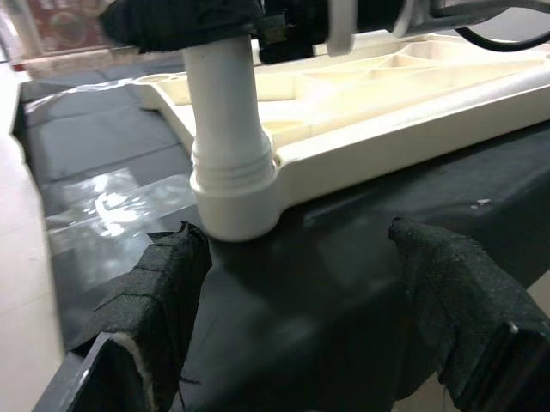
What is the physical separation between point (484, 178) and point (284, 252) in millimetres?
144

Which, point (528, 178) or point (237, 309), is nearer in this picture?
point (237, 309)

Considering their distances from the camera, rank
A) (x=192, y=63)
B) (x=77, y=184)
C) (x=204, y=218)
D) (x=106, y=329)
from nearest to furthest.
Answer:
(x=106, y=329), (x=192, y=63), (x=204, y=218), (x=77, y=184)

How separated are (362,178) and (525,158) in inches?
4.85

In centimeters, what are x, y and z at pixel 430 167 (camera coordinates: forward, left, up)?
(23.8, -10.6, 2.6)

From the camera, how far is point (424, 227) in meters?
0.093

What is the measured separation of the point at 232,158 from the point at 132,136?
0.240 metres

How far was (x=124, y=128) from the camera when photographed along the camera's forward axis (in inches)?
15.22

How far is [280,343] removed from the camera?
135 mm

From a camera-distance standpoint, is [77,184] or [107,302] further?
[77,184]

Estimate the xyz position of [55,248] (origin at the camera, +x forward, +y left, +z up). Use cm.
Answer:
(20.0, 12.7, -2.5)

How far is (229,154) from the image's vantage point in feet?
0.534

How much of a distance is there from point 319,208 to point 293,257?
0.045 metres

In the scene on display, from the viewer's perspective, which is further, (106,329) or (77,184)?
(77,184)

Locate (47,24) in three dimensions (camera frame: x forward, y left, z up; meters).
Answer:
(0.974, 0.641, 0.510)

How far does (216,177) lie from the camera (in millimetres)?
168

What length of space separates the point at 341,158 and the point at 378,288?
0.269ft

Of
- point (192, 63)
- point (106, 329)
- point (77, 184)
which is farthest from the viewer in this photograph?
point (77, 184)

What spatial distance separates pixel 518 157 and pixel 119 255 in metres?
0.269

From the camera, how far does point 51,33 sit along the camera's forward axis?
0.984 metres

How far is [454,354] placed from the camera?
7.2 cm

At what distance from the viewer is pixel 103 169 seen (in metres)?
0.291

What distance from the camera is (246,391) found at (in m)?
0.126
